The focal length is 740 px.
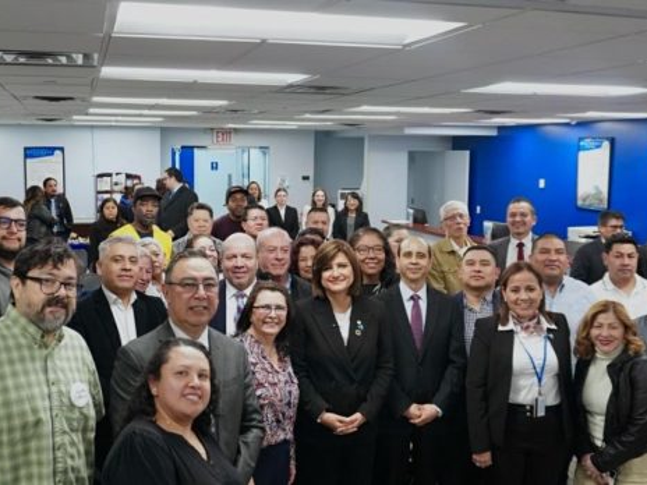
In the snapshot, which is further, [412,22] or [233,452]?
[412,22]

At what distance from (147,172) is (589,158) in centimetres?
875

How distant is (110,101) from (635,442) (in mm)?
6127

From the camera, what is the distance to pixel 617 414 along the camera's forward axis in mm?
3057

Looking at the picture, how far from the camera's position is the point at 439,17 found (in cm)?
281

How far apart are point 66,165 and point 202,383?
44.7 feet

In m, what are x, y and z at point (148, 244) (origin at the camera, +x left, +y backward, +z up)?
(0.95, -4.04, -0.01)

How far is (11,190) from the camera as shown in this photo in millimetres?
14694

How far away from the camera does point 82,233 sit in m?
13.5

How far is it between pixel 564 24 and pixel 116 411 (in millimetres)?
2187

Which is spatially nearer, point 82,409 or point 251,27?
point 82,409

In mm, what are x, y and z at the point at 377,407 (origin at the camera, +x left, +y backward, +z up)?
(-235, -3248, -724)

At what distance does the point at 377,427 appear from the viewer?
3383 millimetres

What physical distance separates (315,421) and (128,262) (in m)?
1.04

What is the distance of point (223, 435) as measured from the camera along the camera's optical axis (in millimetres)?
2593

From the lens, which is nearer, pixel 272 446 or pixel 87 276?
pixel 272 446

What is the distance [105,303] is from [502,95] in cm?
426

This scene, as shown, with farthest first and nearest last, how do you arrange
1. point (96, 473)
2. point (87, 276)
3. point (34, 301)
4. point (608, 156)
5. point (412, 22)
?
point (608, 156), point (87, 276), point (412, 22), point (96, 473), point (34, 301)

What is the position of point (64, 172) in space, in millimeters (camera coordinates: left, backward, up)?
(5138, -14855, 1400)

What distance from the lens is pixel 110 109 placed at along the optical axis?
908 cm

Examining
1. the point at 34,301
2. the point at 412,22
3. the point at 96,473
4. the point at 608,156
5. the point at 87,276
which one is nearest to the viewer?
the point at 34,301

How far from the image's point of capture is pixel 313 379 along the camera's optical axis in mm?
3248

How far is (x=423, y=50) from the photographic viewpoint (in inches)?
146
